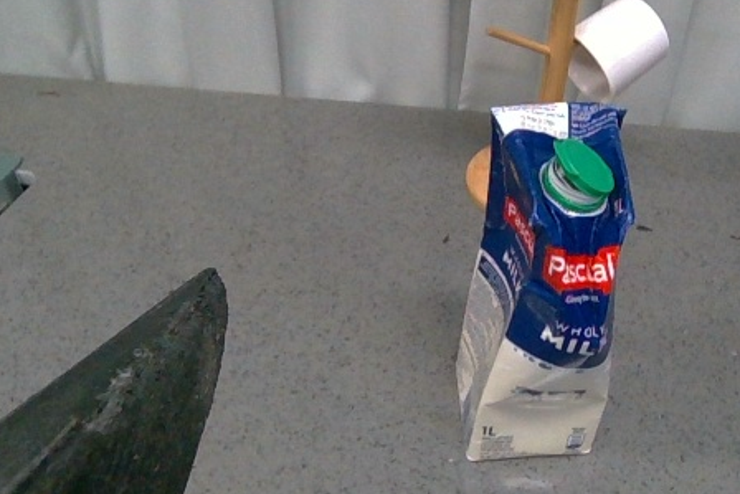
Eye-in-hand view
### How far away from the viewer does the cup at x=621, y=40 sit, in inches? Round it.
21 inches

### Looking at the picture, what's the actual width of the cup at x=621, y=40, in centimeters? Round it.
6 centimeters

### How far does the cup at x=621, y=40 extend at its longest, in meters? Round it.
0.09 meters

